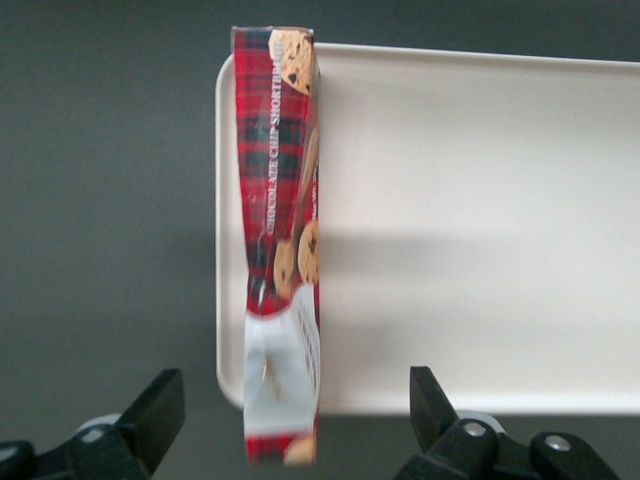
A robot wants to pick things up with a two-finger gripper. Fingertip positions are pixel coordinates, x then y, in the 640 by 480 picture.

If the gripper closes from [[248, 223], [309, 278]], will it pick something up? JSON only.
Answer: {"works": false, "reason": "too_narrow"}

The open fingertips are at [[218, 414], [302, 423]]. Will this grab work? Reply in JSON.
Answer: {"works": false, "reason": "finger_hits_object"}

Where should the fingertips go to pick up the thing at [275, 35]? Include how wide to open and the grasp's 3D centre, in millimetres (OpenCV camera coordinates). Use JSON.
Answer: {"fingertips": [[234, 258], [324, 258]], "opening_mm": 53, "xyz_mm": [-26, 8, 232]}

